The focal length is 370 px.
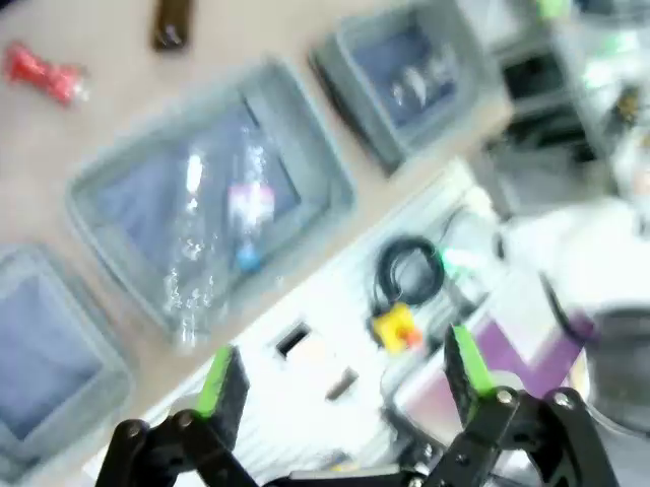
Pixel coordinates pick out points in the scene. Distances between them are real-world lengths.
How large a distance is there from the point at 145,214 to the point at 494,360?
32.00 inches

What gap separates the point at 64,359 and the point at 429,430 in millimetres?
721

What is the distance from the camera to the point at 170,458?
0.298 ft

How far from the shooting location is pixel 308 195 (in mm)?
504

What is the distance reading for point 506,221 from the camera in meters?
0.687

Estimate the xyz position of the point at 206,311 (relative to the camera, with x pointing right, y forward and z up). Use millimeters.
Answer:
(-132, 393, -71)

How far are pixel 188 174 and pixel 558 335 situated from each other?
1011mm

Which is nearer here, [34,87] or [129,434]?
[129,434]

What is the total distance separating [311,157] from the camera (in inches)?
18.90

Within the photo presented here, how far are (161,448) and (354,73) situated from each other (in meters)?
0.466

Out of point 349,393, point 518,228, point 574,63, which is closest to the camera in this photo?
point 518,228

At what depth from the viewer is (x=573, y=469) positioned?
63mm

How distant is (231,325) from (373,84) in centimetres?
42.3

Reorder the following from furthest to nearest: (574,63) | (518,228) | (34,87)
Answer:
(574,63), (518,228), (34,87)

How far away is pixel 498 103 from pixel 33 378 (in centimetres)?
95.6

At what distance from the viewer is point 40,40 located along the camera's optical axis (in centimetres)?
32.7

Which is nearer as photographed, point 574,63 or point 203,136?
point 203,136

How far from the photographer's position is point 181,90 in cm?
42.7

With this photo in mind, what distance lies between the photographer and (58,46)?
1.121ft

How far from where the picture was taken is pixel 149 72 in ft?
1.330

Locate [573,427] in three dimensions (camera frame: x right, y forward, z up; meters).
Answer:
(0.066, 0.074, -0.047)

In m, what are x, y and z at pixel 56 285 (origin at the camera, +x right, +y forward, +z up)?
(-0.332, 0.370, -0.046)
